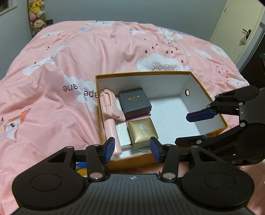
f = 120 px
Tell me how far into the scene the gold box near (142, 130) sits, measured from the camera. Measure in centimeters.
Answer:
28.1 centimeters.
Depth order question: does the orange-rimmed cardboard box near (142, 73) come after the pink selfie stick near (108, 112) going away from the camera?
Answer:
Yep.
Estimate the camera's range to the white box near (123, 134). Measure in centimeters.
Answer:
29.8 centimeters.
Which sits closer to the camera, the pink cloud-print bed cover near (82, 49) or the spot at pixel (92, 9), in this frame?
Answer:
The pink cloud-print bed cover near (82, 49).
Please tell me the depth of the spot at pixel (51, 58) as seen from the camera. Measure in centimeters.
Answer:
35.5 centimeters.
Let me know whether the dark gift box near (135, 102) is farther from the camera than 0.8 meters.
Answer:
Nope.
